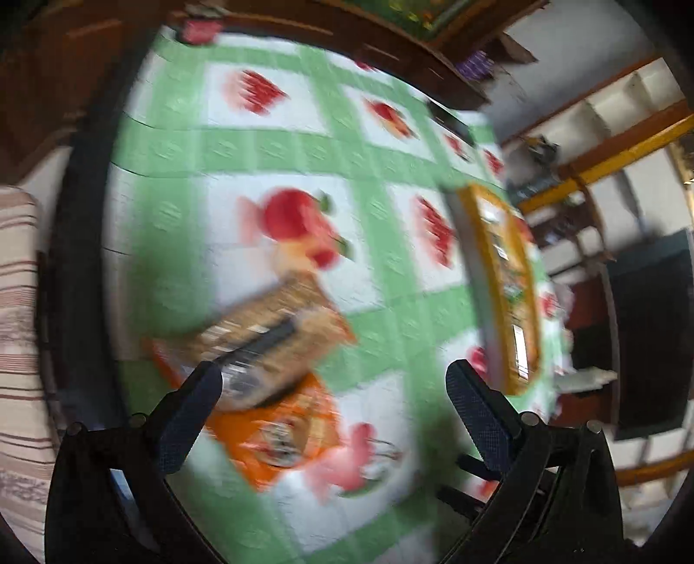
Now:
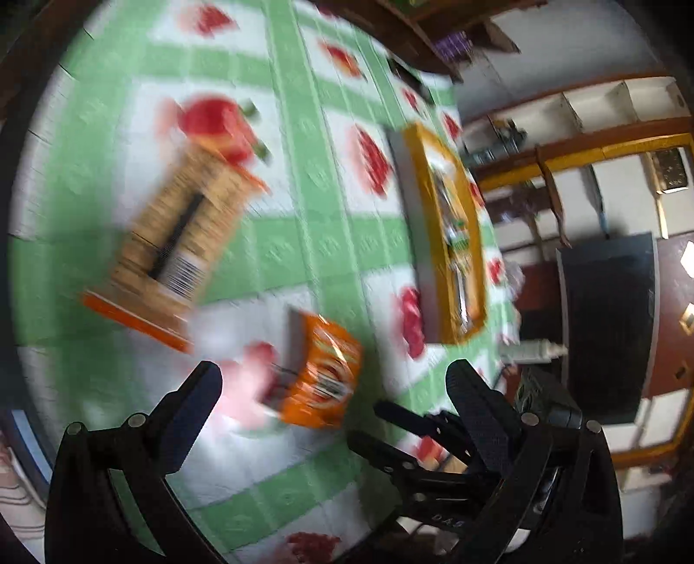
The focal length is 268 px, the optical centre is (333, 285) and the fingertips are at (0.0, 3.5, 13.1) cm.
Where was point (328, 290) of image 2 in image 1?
[412, 368]
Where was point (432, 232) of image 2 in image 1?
[493, 291]
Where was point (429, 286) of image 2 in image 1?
[493, 343]
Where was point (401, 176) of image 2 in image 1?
[463, 239]
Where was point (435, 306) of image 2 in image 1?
[499, 361]
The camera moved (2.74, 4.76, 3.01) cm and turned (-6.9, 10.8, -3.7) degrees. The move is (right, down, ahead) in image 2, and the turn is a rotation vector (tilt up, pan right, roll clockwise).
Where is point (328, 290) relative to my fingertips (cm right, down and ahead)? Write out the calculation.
Match in image 1: (412, 368)
Lens distortion: too large to triangulate
Estimated depth ~ 22.3 cm
Right of the camera = (x - centre x) * depth / focal length = (328 - 333) * 22.3 / 268 = -0.4 cm
Down from the camera = (y - centre y) * depth / focal length = (290 - 285) * 22.3 / 268 = 0.4 cm
Offset = (right, down, depth) - fingertips = (-0.4, 0.4, 22.3) - (0.0, 3.5, 13.1) = (-0.4, -3.1, 9.2) cm
Between the fingers? no
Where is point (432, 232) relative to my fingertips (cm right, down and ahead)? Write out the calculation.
Match in image 1: (493, 291)
Lens distortion: too large to triangulate
Estimated depth ~ 28.5 cm
Right of the camera ~ 11.1 cm
Down from the camera ~ -5.9 cm
Offset = (right, down, depth) - fingertips = (11.1, -5.9, 28.5) - (0.0, 3.5, 13.1) = (11.1, -9.4, 15.4) cm
Between the fingers? no
